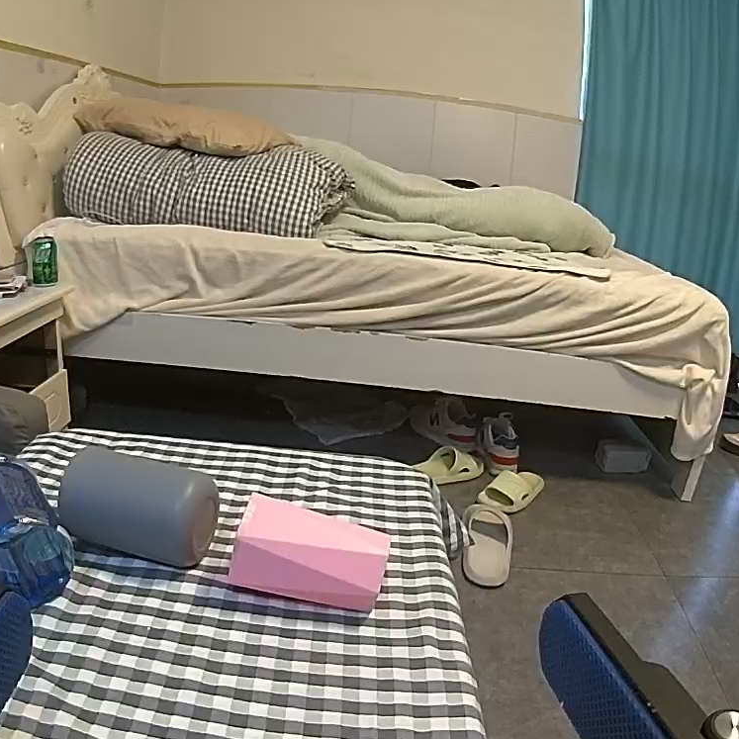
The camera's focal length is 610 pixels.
Input: Would the grey cylinder @ [143, 508] have to move leftward in the image to sit directly above or below the blue bottle @ [6, 516]?
Output: yes
Input: Suppose the image is cut down the middle and the two halves trade places. Would the grey cylinder @ [143, 508] then sit in the right-hand half?
Output: yes
Input: Would the blue bottle @ [6, 516] survive a crop that discards the left half of the image?
Output: no
